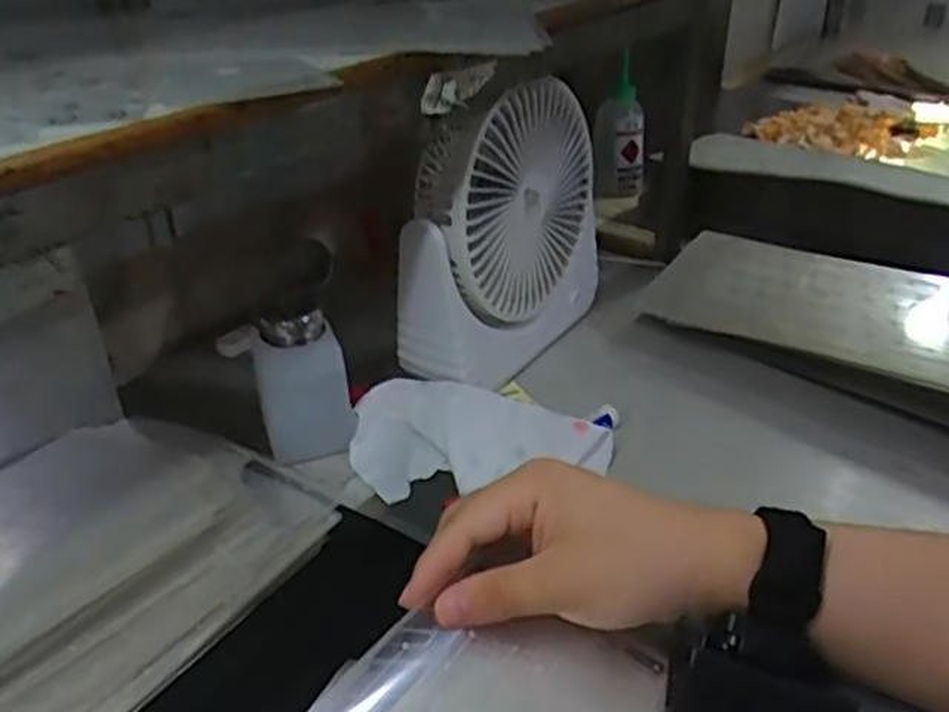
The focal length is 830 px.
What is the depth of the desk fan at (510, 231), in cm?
58.6
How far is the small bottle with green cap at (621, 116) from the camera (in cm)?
88.7
